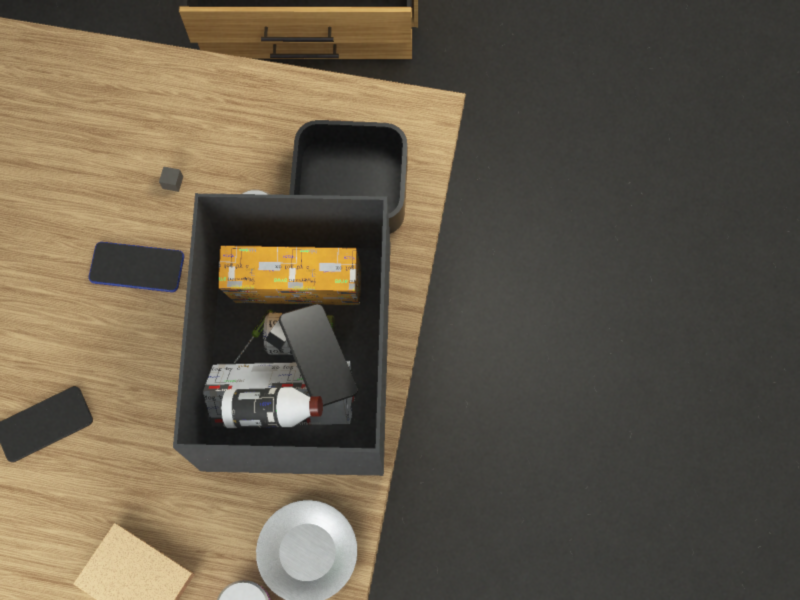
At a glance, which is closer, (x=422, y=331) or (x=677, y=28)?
(x=422, y=331)

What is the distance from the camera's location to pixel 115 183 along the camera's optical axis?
1989mm

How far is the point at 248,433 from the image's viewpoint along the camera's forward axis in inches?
72.65

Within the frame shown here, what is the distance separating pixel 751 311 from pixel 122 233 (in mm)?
1410

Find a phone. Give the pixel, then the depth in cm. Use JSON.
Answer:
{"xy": [44, 424], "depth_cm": 185.0}

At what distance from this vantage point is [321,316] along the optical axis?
1.734 metres

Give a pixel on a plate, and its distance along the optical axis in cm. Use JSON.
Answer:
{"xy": [306, 551], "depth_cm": 178.5}

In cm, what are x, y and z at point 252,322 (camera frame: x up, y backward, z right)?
(-3.8, -190.4, -25.1)

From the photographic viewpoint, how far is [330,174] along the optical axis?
198.5 cm

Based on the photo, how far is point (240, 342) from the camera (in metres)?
1.893

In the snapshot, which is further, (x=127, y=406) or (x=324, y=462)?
(x=127, y=406)

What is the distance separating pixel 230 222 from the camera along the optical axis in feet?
6.044

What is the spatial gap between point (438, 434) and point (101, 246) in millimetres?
880

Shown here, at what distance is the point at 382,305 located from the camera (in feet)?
5.518

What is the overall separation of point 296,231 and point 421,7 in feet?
3.664

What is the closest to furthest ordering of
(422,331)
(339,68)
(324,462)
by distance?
(324,462), (422,331), (339,68)

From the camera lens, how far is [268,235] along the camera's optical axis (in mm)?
1895

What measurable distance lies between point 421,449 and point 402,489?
96mm

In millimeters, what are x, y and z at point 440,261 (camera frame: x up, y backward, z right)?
(89, -2575, 93)
